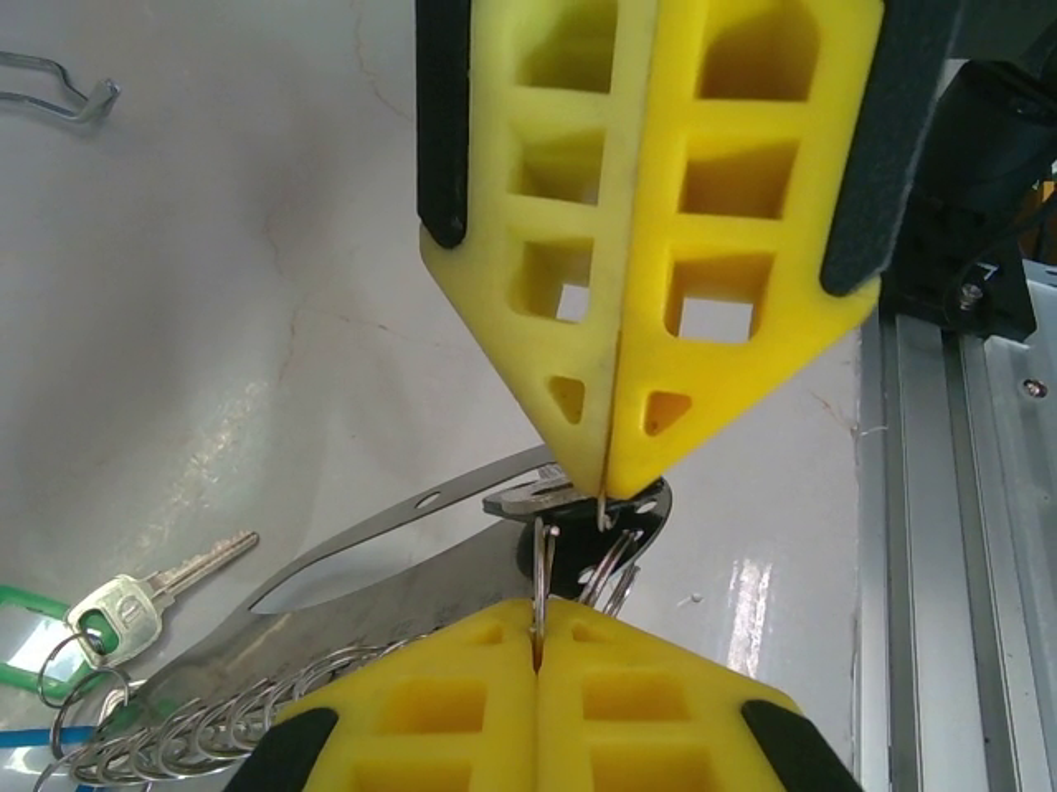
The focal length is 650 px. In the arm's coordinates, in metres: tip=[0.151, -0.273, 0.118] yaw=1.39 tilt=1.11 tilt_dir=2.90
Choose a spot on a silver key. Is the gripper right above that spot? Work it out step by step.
Silver key: pixel (129, 603)
Going straight down, the gripper lands at: (491, 755)
Gap right in the picture: about -0.106 m
Gap up in the picture: about 0.035 m
Picture right, in the arm's axes = (cos(yaw), sin(yaw)) = (cos(1.39), sin(1.39)) = (0.180, 0.984)
Picture up, in the arm's axes = (-sin(yaw), cos(yaw)) = (-0.984, 0.180)
Move = gap right * picture right + gap up * picture up = -0.106 * (0.180, 0.984) + 0.035 * (-0.984, 0.180) = (-0.054, -0.098) m
New position = tip + move = (0.151, -0.273) + (-0.054, -0.098) = (0.097, -0.371) m
Distance to move = sqrt((-0.054)^2 + (-0.098)^2) = 0.112 m
Lined up (within 0.02 m)? 0.112 >= 0.02, so no
